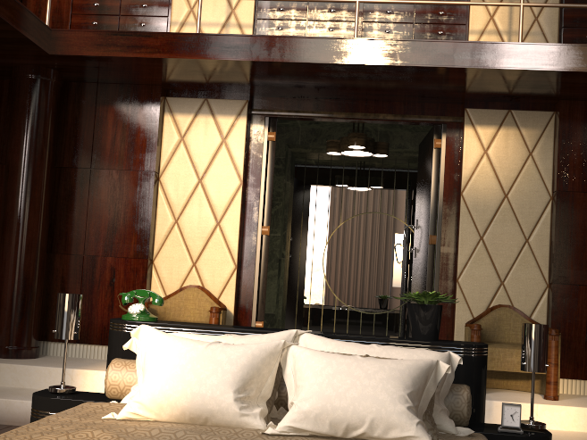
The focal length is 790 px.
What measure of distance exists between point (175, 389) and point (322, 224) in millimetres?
4986

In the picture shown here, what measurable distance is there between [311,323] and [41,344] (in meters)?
2.65

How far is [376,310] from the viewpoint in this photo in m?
7.24

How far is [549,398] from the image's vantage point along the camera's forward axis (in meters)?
4.69

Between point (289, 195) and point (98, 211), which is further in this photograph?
point (289, 195)

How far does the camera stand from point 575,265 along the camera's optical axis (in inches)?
203

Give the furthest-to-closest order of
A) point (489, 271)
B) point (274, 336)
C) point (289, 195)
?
point (289, 195)
point (489, 271)
point (274, 336)

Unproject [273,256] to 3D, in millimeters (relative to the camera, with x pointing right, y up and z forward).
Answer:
(-175, -327, 7052)

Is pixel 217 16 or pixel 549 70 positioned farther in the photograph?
pixel 217 16

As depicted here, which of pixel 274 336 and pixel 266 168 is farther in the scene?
pixel 266 168

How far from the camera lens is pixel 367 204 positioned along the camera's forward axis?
7.35 metres

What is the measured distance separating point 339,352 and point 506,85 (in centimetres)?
289

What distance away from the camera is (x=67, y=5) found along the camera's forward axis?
5811 millimetres

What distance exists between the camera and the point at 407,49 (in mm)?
4747

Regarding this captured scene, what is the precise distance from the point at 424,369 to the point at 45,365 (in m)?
3.05

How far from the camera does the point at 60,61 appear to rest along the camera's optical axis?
16.7ft

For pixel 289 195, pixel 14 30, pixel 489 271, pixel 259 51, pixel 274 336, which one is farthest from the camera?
pixel 289 195

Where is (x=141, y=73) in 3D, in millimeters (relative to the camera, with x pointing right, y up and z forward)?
(-1008, 972, 5270)

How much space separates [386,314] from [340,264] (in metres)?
0.62

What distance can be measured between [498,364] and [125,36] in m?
3.04

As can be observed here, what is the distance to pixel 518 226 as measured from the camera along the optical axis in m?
5.31

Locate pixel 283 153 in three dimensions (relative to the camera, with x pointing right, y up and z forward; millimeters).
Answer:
(-89, 602, 7134)

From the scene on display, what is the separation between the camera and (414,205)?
730 centimetres
